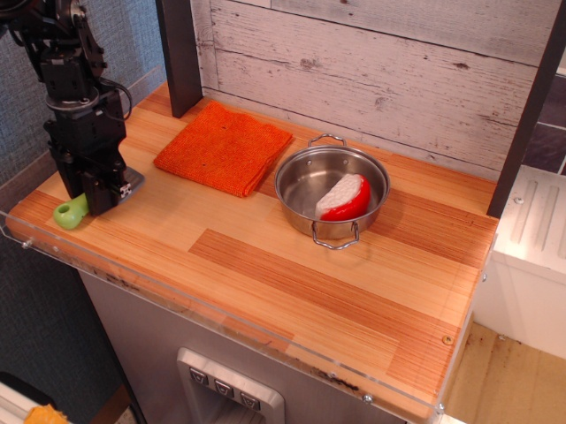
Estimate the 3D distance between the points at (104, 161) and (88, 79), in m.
0.064
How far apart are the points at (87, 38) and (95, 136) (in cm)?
8.1
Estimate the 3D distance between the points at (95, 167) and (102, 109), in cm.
5.3
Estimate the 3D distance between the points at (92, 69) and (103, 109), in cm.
3.9
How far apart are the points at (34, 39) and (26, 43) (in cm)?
2.9
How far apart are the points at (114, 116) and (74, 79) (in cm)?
5.0
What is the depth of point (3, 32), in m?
0.346
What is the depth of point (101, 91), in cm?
43.6
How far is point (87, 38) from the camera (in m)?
0.392
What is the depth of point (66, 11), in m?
0.354
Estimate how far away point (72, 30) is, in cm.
36.3
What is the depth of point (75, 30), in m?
0.369
